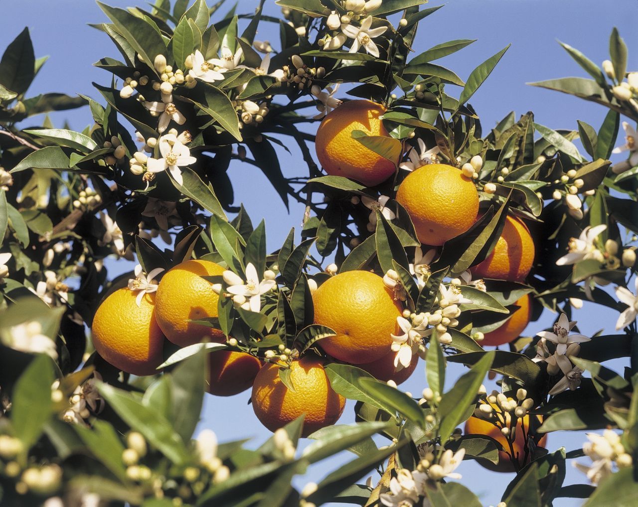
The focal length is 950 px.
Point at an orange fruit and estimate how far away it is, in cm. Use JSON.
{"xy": [298, 399], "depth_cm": 72.7}
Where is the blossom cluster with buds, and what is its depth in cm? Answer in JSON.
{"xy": [561, 354], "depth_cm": 75.3}
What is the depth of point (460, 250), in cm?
79.7
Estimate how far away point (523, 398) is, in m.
0.763
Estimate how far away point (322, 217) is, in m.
0.867
